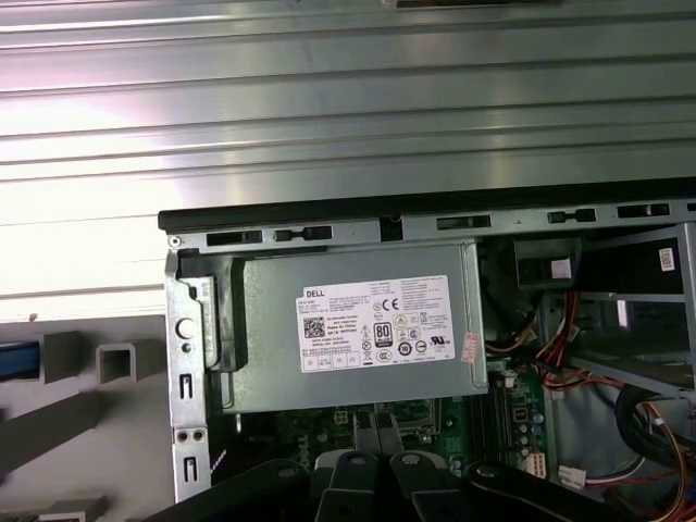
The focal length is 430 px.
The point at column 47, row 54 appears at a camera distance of 381 mm.
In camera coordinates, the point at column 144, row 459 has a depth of 359 mm.
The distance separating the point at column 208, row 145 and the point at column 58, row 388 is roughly 243 mm.
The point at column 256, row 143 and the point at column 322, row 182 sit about 69 mm from each other.
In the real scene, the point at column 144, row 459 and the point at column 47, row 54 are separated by 366 mm, point to point.
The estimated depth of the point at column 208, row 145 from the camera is 380 mm.
